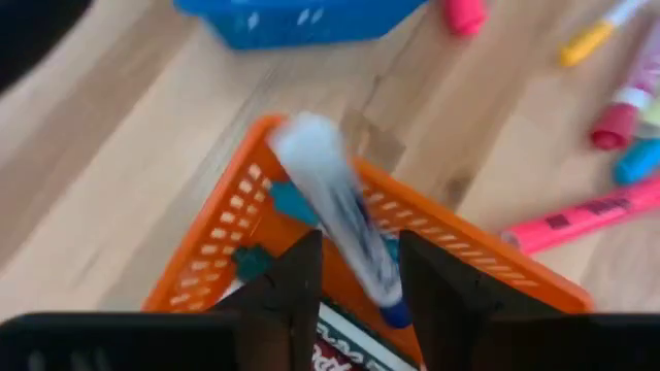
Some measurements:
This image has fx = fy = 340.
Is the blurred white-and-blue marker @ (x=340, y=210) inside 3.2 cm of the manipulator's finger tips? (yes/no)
yes
